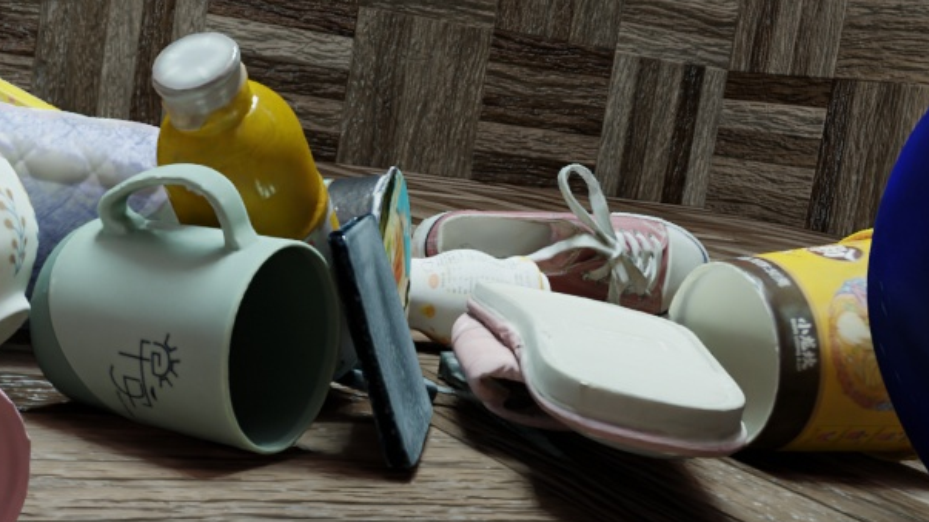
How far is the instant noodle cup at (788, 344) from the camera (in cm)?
70.3
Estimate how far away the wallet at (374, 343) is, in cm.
60.3
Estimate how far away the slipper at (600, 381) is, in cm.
64.5
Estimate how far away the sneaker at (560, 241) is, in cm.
97.5
